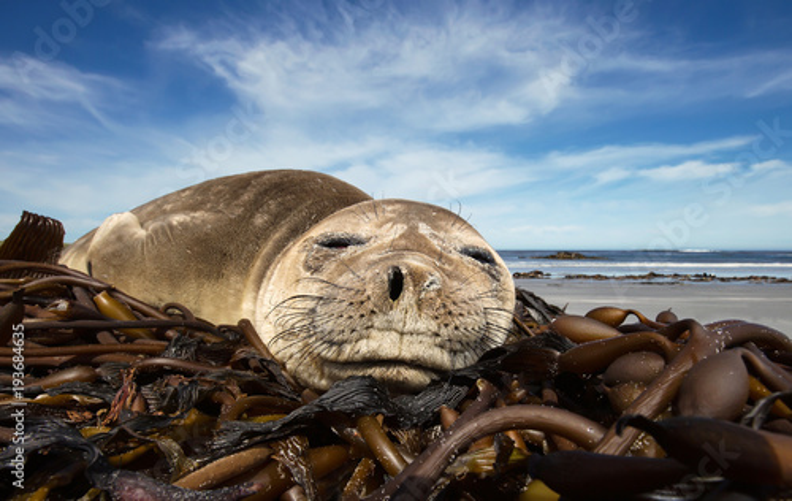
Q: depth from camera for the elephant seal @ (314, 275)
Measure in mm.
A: 813 mm.
